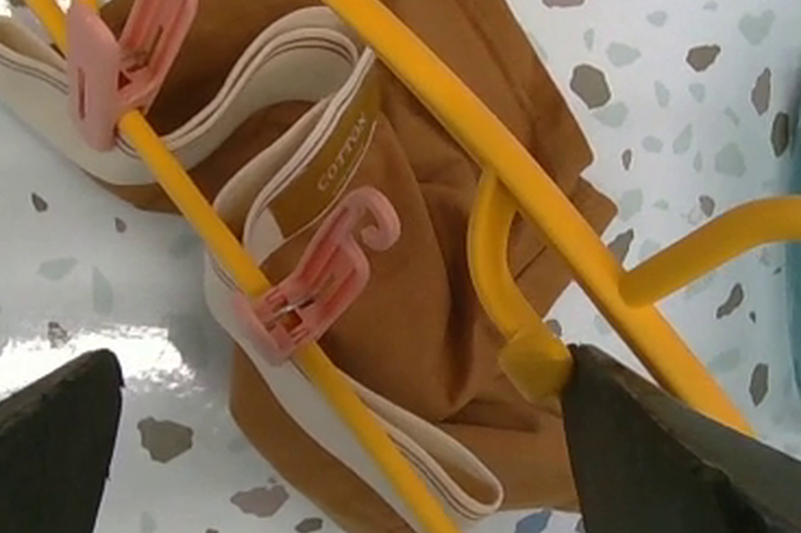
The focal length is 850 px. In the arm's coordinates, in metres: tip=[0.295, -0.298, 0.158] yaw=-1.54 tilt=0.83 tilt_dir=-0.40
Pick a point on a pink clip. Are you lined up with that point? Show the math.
Pink clip: pixel (116, 70)
Going straight down, the gripper lands at: (236, 294)
Error right in the image ≈ -0.026 m
Error up in the image ≈ 0.055 m
Image right, in the arm's axes = (cos(yaw), sin(yaw)) = (cos(-1.54), sin(-1.54)) = (0.031, -1.000)
Image up, in the arm's axes = (-sin(yaw), cos(yaw)) = (1.000, 0.031)
Move = error right · image right + error up · image up = -0.026 · (0.031, -1.000) + 0.055 · (1.000, 0.031) = (0.054, 0.028) m
New position = tip + move = (0.295, -0.298) + (0.054, 0.028) = (0.349, -0.270) m
Length of the move = √(0.054² + 0.028²) = 0.061 m
Lined up (within 0.02 m)? 0.061 ≥ 0.02, so no
